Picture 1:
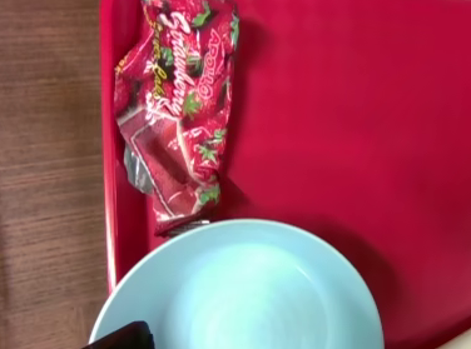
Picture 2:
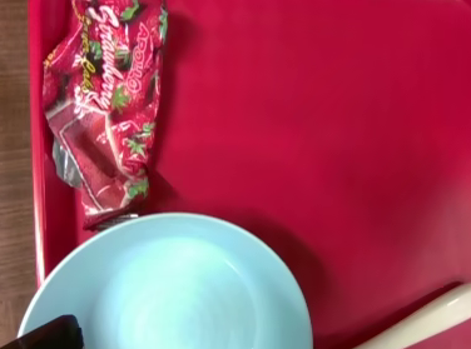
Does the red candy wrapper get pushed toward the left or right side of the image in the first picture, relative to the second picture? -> right
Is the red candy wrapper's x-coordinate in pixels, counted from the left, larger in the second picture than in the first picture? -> no
